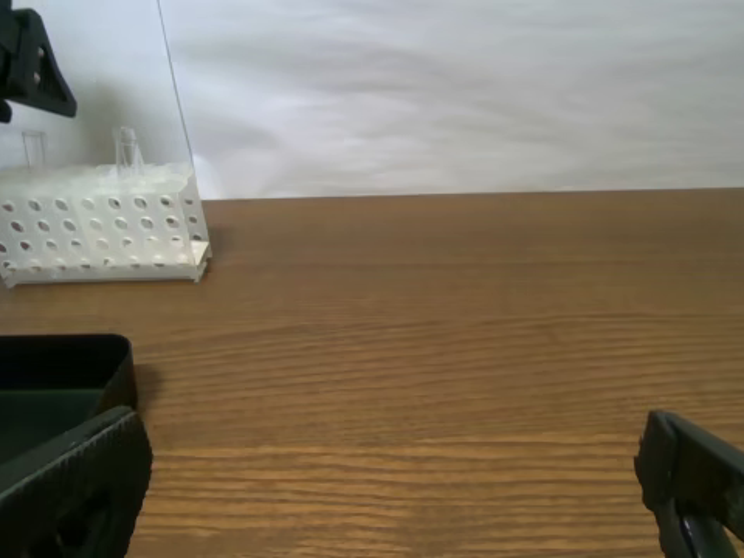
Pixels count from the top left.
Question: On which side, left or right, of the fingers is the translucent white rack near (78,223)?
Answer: That's left.

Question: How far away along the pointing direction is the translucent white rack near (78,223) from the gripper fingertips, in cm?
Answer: 33.6cm more.

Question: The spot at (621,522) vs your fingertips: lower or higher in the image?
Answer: The spot at (621,522) is lower in the image.

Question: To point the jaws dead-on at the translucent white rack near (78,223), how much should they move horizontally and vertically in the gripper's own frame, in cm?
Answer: You'd move 28.1cm left and 9.0cm down.

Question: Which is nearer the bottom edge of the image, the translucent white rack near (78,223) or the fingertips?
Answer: The fingertips are closer to the bottom edge than the translucent white rack near (78,223).

